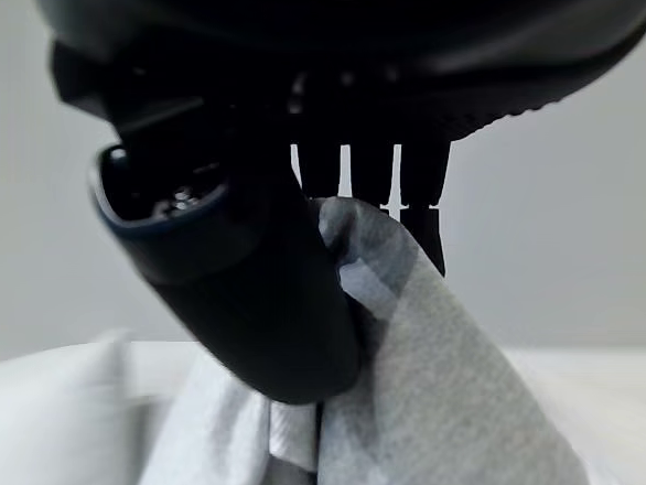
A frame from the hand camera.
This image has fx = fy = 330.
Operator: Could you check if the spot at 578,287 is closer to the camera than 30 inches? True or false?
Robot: true
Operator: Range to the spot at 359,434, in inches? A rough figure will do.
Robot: 3 inches
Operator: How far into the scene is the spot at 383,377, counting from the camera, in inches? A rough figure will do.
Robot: 3 inches
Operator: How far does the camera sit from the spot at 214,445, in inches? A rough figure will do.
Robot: 3 inches
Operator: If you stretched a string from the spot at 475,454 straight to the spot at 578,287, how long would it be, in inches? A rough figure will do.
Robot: 22 inches
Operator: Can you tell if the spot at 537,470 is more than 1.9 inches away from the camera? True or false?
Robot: true
